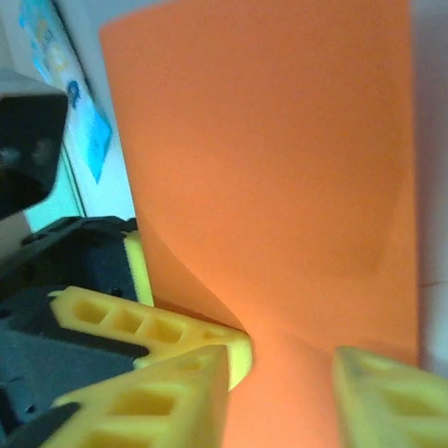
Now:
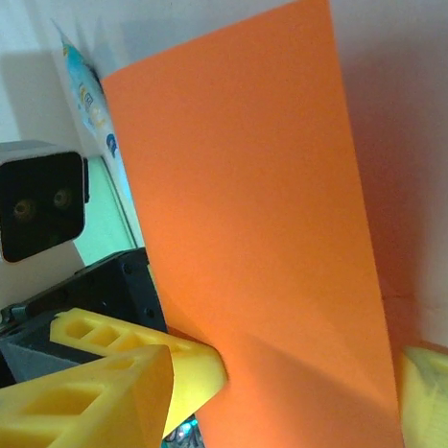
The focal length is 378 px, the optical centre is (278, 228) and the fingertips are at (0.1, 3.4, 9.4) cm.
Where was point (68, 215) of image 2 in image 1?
[40, 172]
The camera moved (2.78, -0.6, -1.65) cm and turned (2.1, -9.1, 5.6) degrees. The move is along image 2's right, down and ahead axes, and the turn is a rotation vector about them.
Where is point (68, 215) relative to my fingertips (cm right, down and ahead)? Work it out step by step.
In image 1: (40, 172)
Lens distortion: small
Without the rotation = (40, 172) rotated by (-2.1, 9.1, -5.6) degrees = (114, 209)
Parallax in x = 114 − 68 = 46 px
Pixels from centre = 114 − 278 = -164 px
Depth = (focal length × move right − pixels from centre × move ahead) ÷ parallax = (378 × 2.78 − (-164) × (-1.65)) ÷ 46 = (1050.84 − 270.6) ÷ 46 = 780.24 ÷ 46 = 17.0 cm
Right of the camera = (x − centre x) × depth ÷ focal length = (68 − 278) × 17.0 ÷ 378 = -9.4 cm
Down from the camera = (y − centre y) × depth ÷ focal length = (215 − 228) × 17.0 ÷ 378 = -0.6 cm
Offset = (right, down, depth) − fingertips = (-9.4, -0.6, 17.0) − (0.1, 3.4, 9.4) = (-9.5, -4.0, 7.6) cm
Between the fingers? no
